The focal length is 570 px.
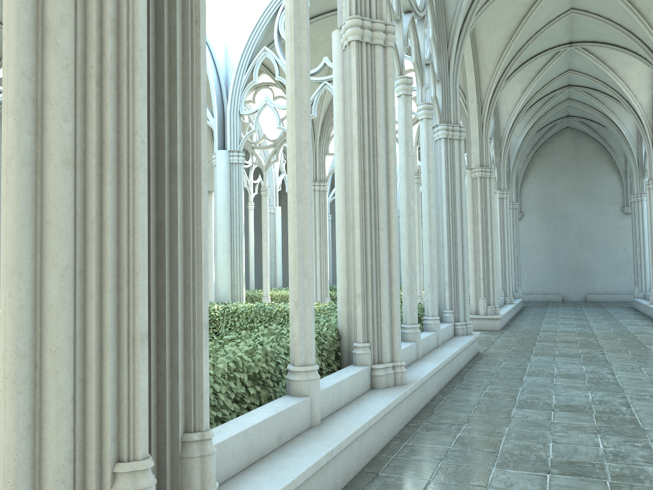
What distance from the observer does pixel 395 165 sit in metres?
5.80

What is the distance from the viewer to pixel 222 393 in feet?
12.7

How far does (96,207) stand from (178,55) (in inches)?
33.9

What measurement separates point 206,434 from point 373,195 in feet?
11.8

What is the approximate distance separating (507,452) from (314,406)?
1.70 m

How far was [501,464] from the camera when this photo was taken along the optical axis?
4360mm

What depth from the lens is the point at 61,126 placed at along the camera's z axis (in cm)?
212

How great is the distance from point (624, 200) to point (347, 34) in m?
22.6

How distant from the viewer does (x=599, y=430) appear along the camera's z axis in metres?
5.22

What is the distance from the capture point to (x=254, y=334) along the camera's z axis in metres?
5.76

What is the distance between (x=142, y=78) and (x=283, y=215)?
28.6 m

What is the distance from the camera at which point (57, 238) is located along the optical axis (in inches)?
82.5

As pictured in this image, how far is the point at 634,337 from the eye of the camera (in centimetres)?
1203

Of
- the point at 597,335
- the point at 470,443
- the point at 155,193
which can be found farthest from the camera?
the point at 597,335

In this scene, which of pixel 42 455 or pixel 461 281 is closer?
pixel 42 455

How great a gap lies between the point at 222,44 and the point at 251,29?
1509mm

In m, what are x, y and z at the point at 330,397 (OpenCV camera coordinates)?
(0.03, 1.23, 4.57)

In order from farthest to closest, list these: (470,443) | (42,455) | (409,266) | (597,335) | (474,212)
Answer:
(474,212)
(597,335)
(409,266)
(470,443)
(42,455)

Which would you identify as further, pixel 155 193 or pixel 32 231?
pixel 155 193

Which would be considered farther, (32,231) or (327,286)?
(327,286)

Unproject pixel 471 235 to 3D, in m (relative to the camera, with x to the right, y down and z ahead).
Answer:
(3.70, -0.24, 14.41)

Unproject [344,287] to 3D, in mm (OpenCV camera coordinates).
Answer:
(188, 438, 5840)

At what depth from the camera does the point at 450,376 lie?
25.4 ft
